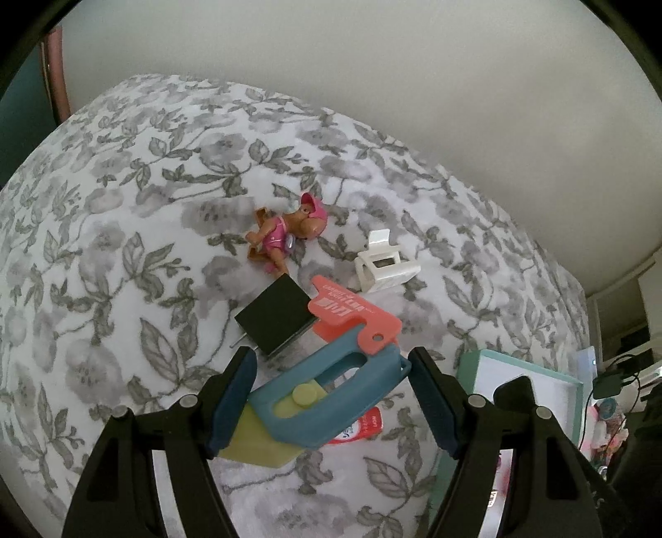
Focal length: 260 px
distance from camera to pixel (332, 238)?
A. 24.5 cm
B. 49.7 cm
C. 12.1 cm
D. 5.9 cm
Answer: A
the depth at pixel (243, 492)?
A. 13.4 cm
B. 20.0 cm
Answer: A
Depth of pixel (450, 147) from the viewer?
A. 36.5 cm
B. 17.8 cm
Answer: A
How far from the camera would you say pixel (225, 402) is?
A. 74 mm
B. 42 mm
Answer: A
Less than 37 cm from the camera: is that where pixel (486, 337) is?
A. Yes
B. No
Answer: A
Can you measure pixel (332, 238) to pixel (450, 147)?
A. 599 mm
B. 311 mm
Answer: B
